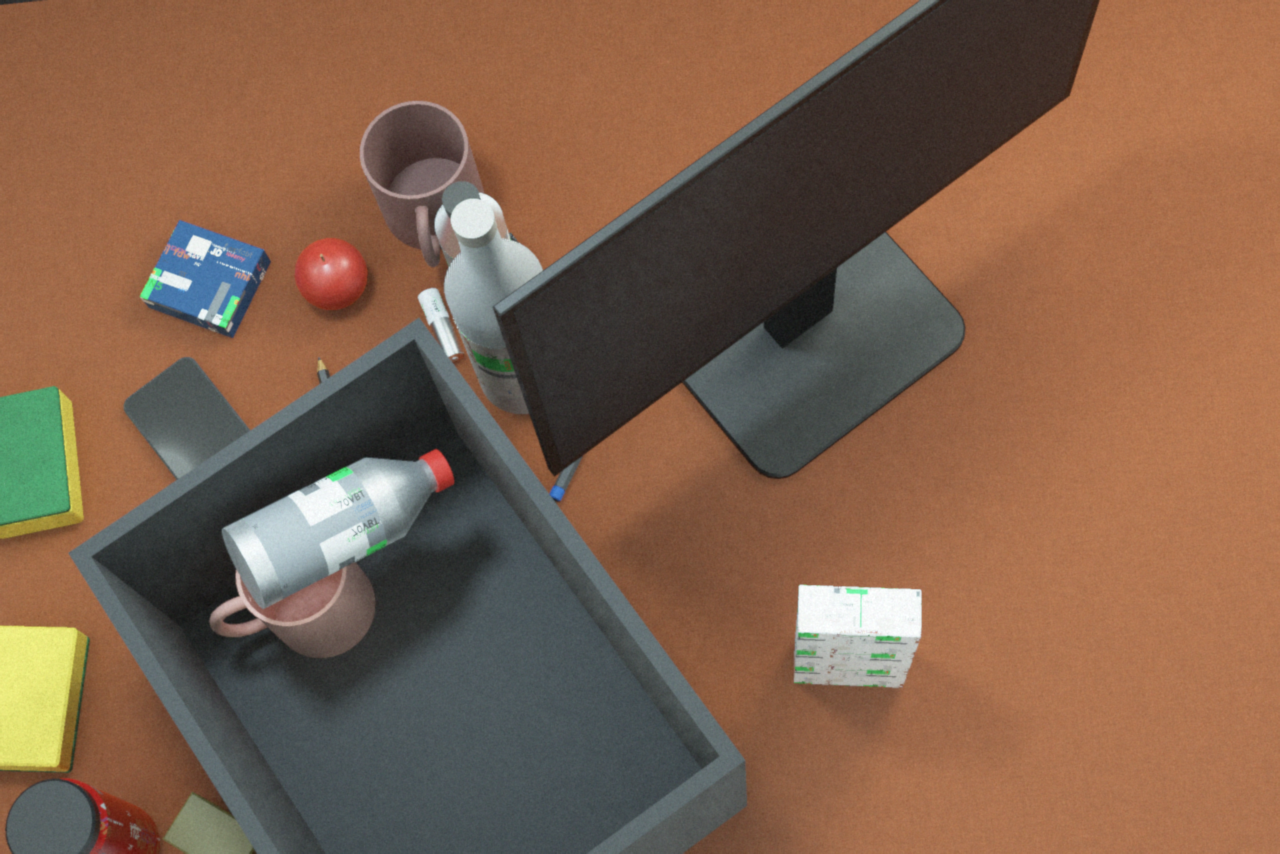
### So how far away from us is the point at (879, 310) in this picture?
1.58 m.

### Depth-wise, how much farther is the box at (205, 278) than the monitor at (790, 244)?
0.26 m.

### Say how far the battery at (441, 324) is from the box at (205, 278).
0.21 m.

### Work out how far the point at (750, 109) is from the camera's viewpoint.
1.66 m.

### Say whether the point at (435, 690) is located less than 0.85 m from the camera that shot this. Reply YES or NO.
NO.

